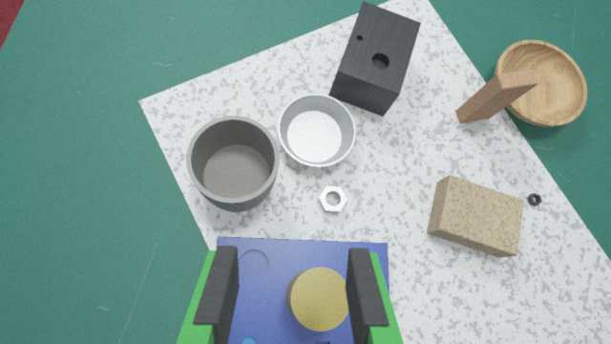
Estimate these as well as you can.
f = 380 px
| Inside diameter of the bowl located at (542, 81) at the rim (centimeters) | 8 |
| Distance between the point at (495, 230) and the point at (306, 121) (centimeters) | 17 |
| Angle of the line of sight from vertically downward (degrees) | 18 |
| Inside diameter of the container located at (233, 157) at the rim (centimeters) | 6 |
